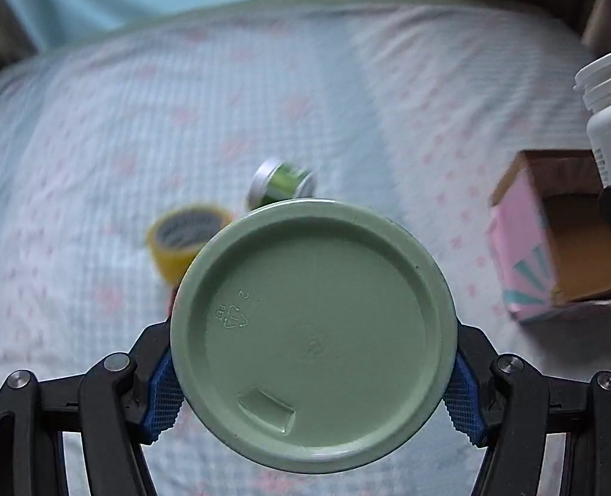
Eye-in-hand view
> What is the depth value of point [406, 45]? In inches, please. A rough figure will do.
22 inches
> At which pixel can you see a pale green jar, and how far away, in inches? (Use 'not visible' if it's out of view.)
[311, 340], 3 inches
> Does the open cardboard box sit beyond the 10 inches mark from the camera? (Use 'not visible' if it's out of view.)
yes
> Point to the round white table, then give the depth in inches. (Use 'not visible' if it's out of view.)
not visible
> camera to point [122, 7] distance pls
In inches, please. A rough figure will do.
30 inches
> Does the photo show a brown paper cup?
no
